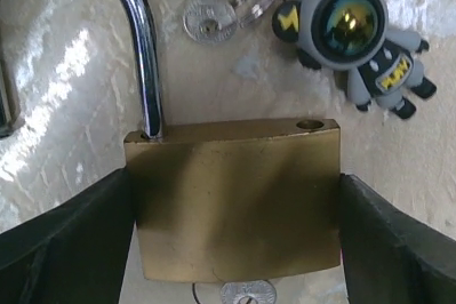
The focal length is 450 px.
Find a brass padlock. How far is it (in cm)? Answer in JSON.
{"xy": [239, 196], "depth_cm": 13.6}
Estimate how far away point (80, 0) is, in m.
0.132
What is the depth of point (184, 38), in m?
0.138
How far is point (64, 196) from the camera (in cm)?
15.1
